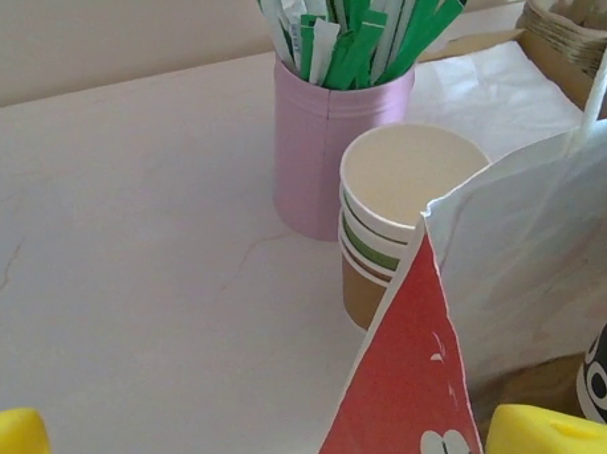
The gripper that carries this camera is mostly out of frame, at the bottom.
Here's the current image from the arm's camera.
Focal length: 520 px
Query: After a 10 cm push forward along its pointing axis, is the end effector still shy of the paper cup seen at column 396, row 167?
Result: yep
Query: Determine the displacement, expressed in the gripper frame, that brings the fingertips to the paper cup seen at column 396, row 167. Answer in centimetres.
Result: right by 8.3 cm; down by 2.7 cm; forward by 24.2 cm
